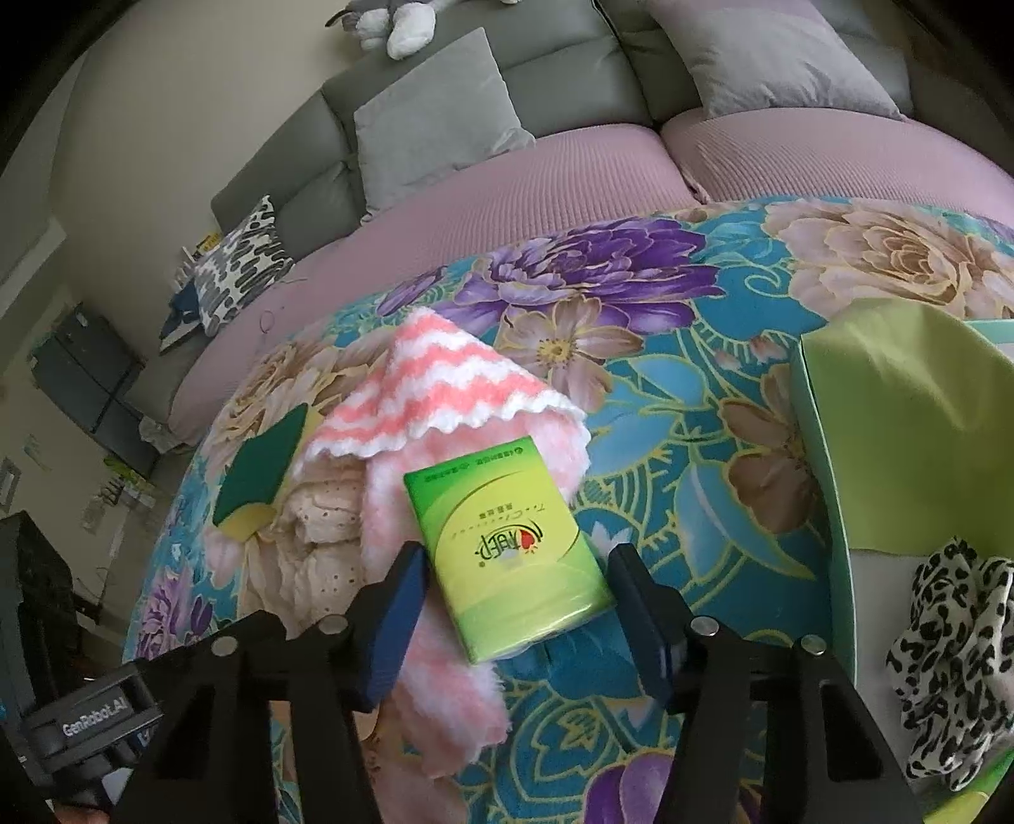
**Exceeds 3 inches in width: the green tissue pack located at 507,546?**
no

**In this image, which is closer: the sponge located at 260,469 or the light green box located at 834,560?**
the light green box

**Distance, the pink cover located at 507,184 to the sponge located at 260,469? I need it in inches.**
roughly 17.8 inches

**Depth reading at the pink cover located at 507,184? I need it in inches.**
roughly 17.0 inches

